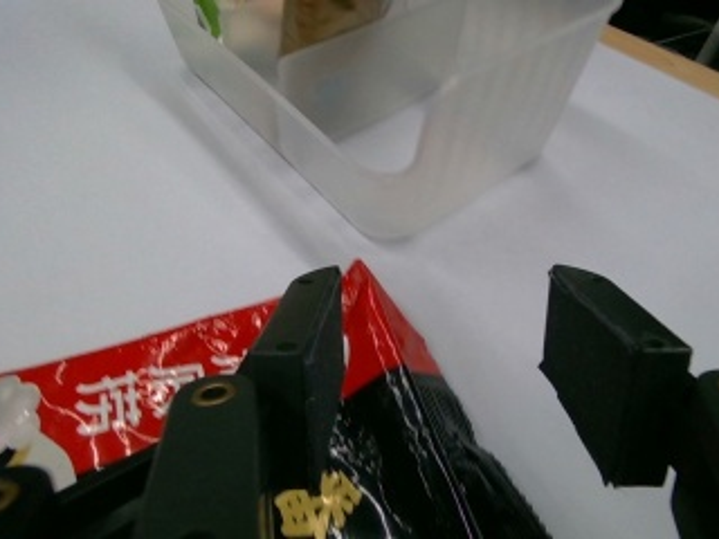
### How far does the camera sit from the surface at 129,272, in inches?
approx. 9.1 inches

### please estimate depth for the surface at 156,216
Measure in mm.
approx. 253 millimetres

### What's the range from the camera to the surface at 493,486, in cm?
approx. 14.0 centimetres

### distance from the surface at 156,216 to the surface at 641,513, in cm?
approx. 24.7 centimetres

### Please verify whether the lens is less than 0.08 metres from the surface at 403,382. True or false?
false

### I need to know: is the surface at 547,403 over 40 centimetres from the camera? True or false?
false

